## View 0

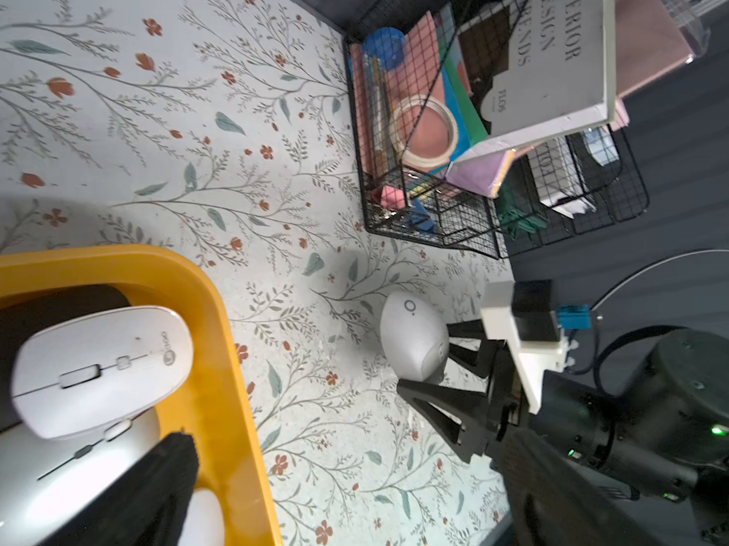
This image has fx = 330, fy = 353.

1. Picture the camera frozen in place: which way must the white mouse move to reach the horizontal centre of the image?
right
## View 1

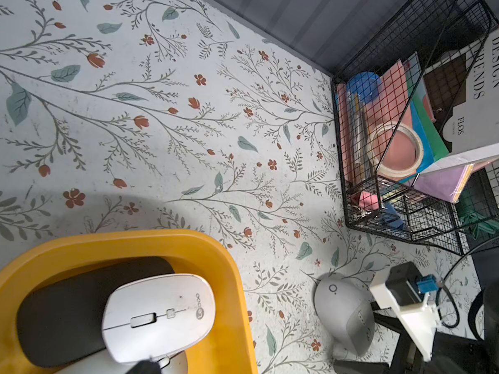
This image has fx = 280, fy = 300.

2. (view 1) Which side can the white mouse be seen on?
left
